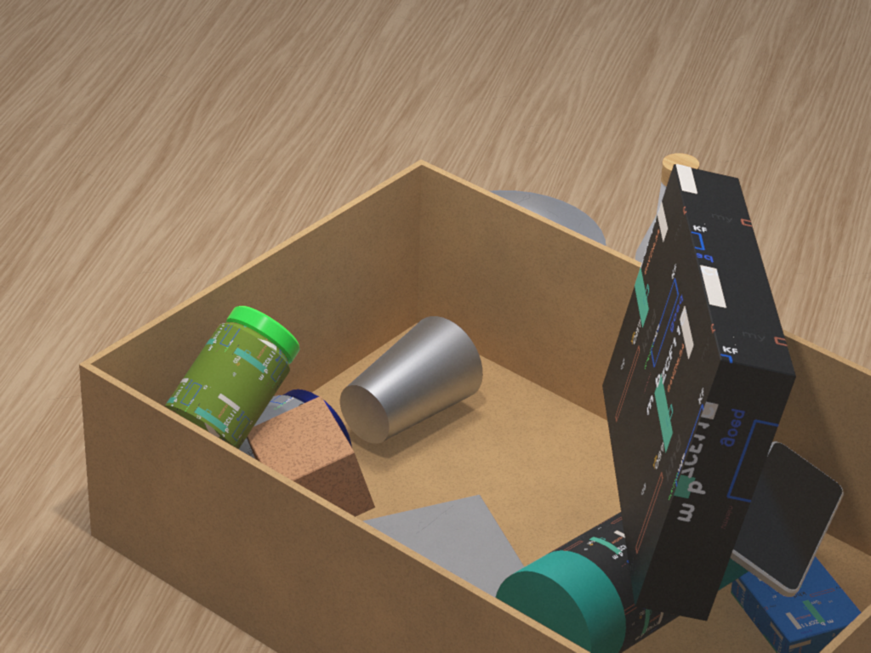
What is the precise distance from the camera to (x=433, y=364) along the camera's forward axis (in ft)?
6.67

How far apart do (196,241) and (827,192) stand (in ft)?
2.03

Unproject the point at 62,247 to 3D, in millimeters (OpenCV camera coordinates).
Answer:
(-348, -73, 2281)

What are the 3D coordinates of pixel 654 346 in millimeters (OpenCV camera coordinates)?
(160, 15, 1780)

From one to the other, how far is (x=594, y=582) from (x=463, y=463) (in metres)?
0.34

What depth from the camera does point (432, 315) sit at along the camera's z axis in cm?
217.6

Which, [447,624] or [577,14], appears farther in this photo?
[577,14]

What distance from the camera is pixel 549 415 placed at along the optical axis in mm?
2089

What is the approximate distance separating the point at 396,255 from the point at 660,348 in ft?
1.38

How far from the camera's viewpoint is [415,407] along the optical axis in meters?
2.02

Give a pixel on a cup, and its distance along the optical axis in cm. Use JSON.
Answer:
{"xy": [412, 381], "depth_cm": 201.9}

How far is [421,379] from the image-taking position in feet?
6.64

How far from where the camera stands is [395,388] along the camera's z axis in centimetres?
201.0

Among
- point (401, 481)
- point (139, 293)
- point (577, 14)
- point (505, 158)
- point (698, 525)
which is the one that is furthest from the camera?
point (577, 14)

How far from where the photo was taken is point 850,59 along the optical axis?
2617 mm

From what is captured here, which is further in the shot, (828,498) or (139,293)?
(139,293)

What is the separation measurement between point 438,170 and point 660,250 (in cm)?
31.9

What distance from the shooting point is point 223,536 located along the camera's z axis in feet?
5.99
